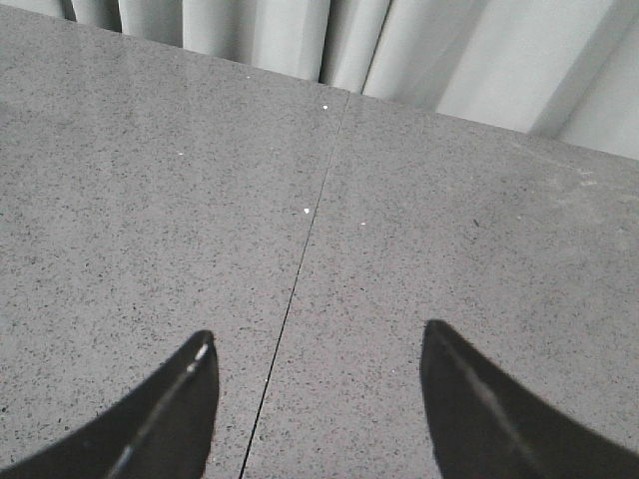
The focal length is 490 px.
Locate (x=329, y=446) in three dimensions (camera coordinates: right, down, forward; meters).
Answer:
(0.010, 0.154, 0.348)

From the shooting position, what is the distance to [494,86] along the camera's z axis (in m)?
0.641

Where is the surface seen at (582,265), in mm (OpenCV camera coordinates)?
(271, 39, 506)

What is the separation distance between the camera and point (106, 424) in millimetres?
75

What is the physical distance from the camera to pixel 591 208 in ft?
1.873

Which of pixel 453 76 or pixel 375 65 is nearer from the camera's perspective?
pixel 375 65

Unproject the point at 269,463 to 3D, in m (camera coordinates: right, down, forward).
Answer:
(-0.032, 0.159, 0.335)

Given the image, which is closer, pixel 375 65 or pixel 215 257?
pixel 215 257

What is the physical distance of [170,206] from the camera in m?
0.473

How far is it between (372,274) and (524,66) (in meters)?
0.349

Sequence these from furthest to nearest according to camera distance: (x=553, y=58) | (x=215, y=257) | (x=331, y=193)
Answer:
(x=553, y=58)
(x=331, y=193)
(x=215, y=257)

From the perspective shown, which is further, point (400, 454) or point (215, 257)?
point (215, 257)

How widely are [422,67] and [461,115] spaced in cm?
9.7

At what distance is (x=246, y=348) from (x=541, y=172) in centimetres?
42.4

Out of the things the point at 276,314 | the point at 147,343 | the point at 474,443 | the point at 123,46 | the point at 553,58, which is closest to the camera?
the point at 474,443

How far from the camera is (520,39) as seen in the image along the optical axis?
0.594 m

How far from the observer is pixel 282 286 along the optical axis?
431 millimetres

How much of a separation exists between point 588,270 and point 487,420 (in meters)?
0.496

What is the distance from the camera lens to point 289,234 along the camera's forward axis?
0.473m

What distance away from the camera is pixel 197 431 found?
9.2cm

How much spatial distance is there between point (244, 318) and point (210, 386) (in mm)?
309

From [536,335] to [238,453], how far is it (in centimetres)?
27.5

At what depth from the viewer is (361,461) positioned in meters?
0.345
